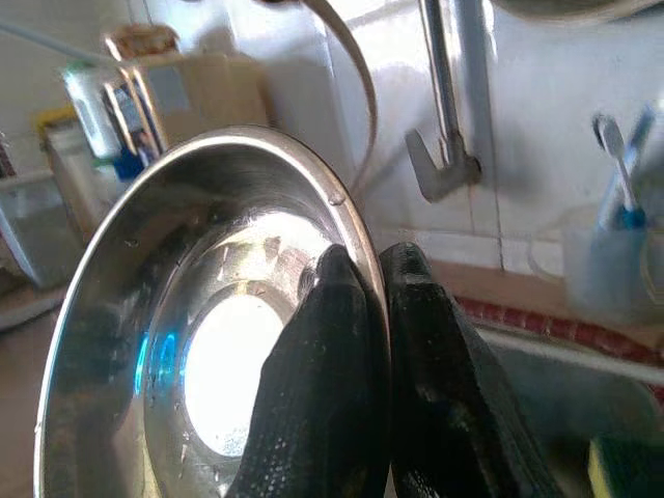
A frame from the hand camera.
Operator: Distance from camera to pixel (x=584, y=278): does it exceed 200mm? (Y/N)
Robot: Y.
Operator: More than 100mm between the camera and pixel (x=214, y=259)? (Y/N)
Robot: Y.
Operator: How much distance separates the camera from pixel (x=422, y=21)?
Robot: ~369mm.
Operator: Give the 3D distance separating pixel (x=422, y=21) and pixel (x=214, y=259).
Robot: ~311mm.
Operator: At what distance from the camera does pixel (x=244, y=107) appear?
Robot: ~562mm.
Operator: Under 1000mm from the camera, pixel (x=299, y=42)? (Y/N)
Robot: Y.
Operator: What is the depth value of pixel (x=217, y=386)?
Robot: ~162mm.
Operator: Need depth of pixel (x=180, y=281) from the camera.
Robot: ~184mm.
